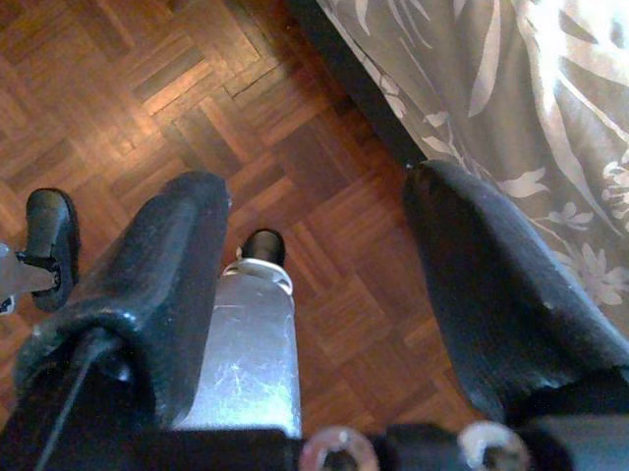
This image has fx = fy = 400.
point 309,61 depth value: 63.5 cm
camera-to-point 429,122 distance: 41.1 cm
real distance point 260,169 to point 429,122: 32.2 cm
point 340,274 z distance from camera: 68.8 cm
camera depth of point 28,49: 61.7 cm
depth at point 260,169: 65.9 cm
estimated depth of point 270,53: 63.6 cm
